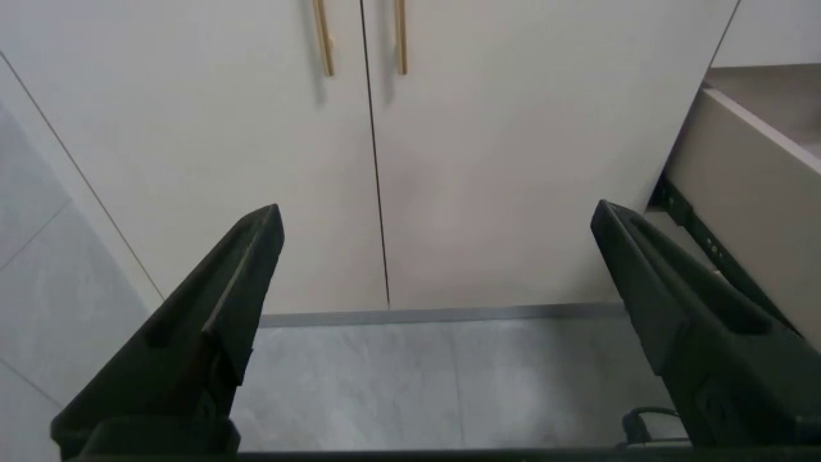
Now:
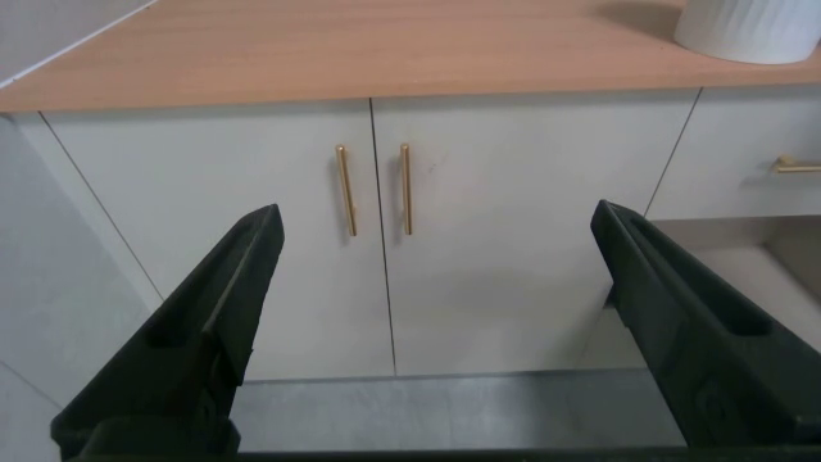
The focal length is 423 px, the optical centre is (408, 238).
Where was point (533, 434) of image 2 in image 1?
[553, 382]
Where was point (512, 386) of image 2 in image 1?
[527, 331]
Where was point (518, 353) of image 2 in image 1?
[537, 280]
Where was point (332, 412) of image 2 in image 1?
[316, 360]
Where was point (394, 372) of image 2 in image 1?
[388, 307]
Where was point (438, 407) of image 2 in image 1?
[440, 354]
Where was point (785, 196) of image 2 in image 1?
out of view
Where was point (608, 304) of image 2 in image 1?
[650, 206]
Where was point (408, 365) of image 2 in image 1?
[405, 296]
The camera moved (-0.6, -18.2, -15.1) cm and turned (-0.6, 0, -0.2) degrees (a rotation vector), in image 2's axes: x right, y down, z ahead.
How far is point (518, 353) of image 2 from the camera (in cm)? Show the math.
Same point in image 1: (537, 280)
Lens distortion: small
With the camera's turn undone = (537, 280) rotated by (0.6, 0, 0.2) degrees = (537, 276)
Parallax in y = 276 - 353 = -77 px
Pixels from centre = 276 - 238 = 38 px
Depth = (focal length * move down - pixels from centre * move ahead) / parallax = (423 * (-18.2) - 38 * (-15.1)) / (-77) = (-7698.6 - (-573.8)) / (-77) = -7124.8 / (-77) = 92.5 cm
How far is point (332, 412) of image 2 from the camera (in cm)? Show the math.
Same point in image 1: (316, 360)
Lens distortion: small
With the camera's turn undone = (316, 360) rotated by (0.6, 0, 0.2) degrees = (316, 355)
Parallax in y = 355 - 412 = -57 px
Pixels from centre = 355 - 238 = 117 px
Depth = (focal length * move down - pixels from centre * move ahead) / parallax = (423 * (-18.2) - 117 * (-15.1)) / (-57) = (-7698.6 - (-1766.7)) / (-57) = -5931.9 / (-57) = 104.1 cm
